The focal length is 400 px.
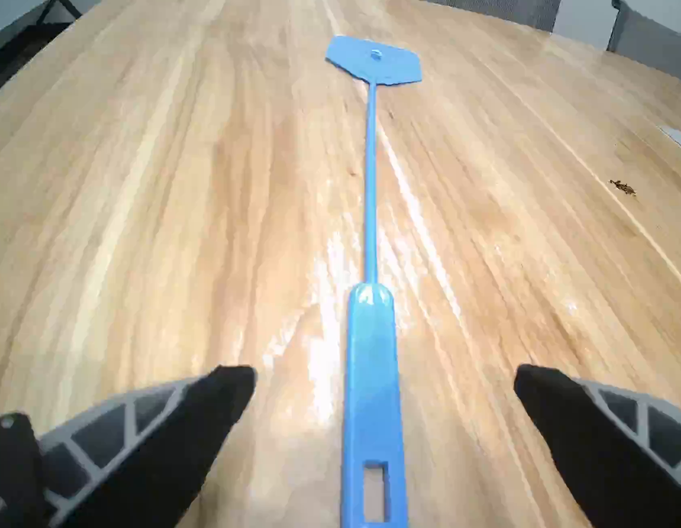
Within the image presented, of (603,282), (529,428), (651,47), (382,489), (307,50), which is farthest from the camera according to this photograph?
(651,47)

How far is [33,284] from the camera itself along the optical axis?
0.544ft

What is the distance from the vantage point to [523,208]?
264 mm

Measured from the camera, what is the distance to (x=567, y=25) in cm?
193.9

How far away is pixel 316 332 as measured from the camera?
17.0 centimetres

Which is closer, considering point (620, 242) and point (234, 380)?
point (234, 380)

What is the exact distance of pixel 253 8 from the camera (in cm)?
50.0

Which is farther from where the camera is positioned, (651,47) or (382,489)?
(651,47)

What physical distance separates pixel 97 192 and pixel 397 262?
0.17m

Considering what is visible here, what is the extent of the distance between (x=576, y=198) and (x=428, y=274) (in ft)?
0.57

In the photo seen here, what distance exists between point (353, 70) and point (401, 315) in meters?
0.30

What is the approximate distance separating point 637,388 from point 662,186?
286 millimetres

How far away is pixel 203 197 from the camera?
0.22 metres

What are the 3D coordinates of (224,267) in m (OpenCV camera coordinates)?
(-0.055, 0.001, 0.188)

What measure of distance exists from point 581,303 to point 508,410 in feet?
0.30

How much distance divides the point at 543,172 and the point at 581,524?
26.6 centimetres

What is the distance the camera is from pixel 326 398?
15.0cm

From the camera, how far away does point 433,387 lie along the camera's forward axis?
159 millimetres

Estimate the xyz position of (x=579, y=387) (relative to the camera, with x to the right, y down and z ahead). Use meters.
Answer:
(0.053, 0.028, 0.079)

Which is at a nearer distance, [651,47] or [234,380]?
[234,380]

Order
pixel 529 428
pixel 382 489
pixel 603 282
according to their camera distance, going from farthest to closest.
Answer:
pixel 603 282
pixel 529 428
pixel 382 489

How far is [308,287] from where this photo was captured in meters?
0.19

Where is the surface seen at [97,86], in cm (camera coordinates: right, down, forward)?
(-19.2, -13.8, 29.5)
